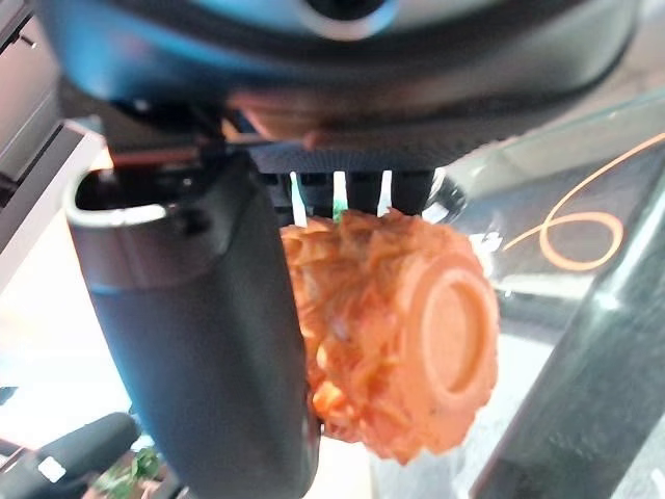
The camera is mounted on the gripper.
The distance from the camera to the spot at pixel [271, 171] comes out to 8.4 centimetres.
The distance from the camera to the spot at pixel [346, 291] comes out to 9.1 centimetres.
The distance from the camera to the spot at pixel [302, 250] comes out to 10.3 centimetres.
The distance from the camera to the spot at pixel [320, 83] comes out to 4.6 centimetres.
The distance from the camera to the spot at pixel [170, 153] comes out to 5.1 centimetres.
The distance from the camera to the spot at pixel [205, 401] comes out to 6.2 centimetres.
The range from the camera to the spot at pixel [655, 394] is 17.4 centimetres.
